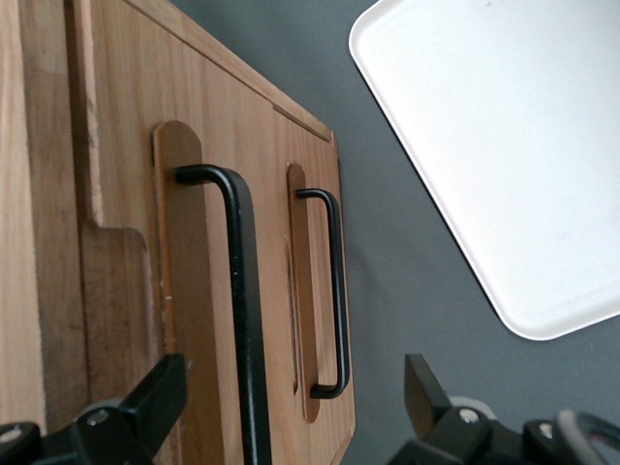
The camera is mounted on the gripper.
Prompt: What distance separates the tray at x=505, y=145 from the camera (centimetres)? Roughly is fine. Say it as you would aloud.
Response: thirty-seven centimetres

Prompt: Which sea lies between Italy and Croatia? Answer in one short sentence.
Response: The Adriatic Sea lies between Italy and Croatia.

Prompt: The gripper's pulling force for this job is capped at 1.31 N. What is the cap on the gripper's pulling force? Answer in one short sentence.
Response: The pulling force is capped at 1.31 N.

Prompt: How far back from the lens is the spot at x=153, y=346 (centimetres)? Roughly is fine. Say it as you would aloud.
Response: fifteen centimetres

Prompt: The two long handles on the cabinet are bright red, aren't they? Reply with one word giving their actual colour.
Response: Black

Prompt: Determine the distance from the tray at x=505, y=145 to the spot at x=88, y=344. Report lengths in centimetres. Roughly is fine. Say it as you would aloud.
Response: thirty-eight centimetres

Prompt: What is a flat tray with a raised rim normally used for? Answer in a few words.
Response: Holding or carrying things

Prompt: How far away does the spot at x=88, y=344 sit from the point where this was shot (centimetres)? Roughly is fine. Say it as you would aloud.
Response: thirteen centimetres

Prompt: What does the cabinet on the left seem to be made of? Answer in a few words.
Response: Light brown wood

